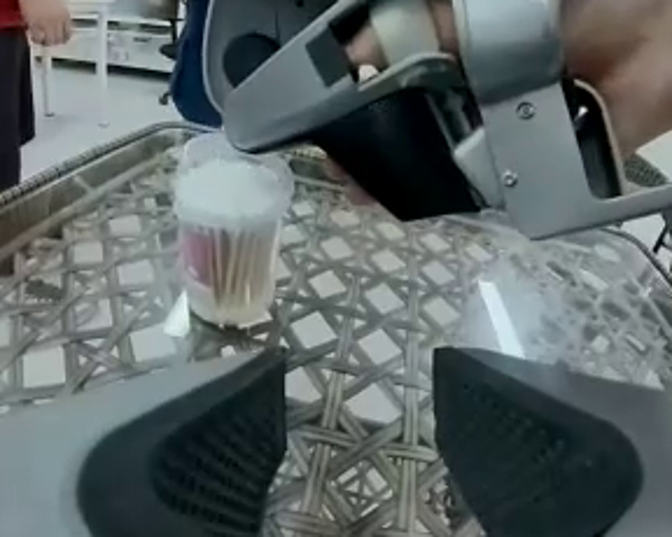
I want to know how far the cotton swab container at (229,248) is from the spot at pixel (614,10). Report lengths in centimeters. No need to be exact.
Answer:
Approximately 21 cm.
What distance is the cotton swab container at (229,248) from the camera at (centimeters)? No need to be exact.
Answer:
Approximately 18 cm.
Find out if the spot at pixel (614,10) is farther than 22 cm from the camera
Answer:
No.
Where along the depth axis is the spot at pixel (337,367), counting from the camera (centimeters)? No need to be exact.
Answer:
Approximately 21 cm.
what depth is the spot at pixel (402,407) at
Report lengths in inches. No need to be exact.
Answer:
Approximately 8 in.
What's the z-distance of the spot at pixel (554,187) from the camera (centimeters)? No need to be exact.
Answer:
Approximately 11 cm.
